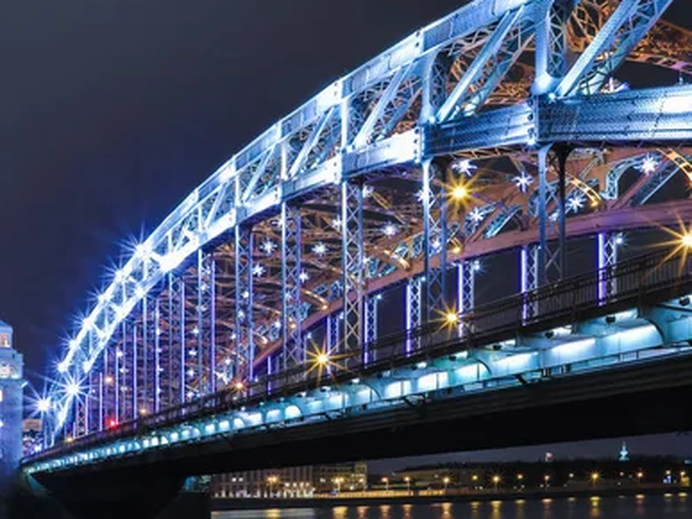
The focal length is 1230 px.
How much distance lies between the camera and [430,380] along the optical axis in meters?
36.9

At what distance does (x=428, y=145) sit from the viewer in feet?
146

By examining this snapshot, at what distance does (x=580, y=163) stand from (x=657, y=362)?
3455 centimetres

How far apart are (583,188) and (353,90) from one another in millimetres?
11245

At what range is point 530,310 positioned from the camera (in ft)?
106

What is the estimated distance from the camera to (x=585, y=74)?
3827 cm

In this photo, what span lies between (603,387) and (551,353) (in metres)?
1.81

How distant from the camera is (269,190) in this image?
209ft

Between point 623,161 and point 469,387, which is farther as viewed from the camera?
point 623,161

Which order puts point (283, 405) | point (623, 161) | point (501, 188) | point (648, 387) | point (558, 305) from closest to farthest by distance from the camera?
point (648, 387) < point (558, 305) < point (283, 405) < point (623, 161) < point (501, 188)

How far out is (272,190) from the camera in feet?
206

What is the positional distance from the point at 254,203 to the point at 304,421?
19.9 m

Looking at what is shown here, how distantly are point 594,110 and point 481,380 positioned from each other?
914 cm

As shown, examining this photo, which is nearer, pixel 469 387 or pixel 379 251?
pixel 469 387

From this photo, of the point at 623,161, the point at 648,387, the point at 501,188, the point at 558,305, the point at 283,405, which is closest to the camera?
the point at 648,387

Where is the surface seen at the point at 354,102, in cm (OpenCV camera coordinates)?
(41, -700, 5536)

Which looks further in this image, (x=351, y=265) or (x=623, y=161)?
(x=351, y=265)

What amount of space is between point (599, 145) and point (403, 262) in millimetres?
34339

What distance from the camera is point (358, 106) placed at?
5550 cm

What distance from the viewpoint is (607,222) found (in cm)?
6117

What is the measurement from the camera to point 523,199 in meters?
66.1

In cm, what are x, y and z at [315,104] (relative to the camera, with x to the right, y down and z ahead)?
(-141, -723, 5795)

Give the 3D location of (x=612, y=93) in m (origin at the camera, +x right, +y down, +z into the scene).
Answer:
(7.86, -4.89, 36.07)
